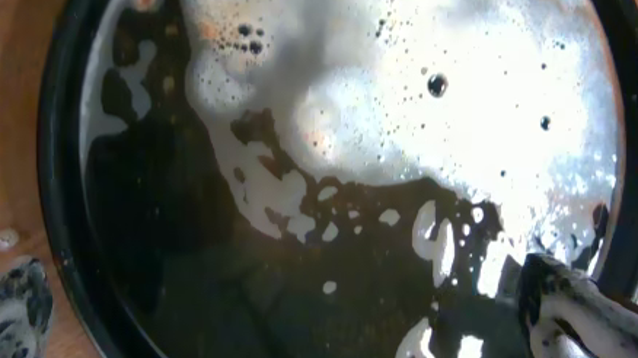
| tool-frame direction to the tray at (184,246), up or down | Down. |
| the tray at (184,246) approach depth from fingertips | 0.11 meters. |
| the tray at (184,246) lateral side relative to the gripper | Left. |
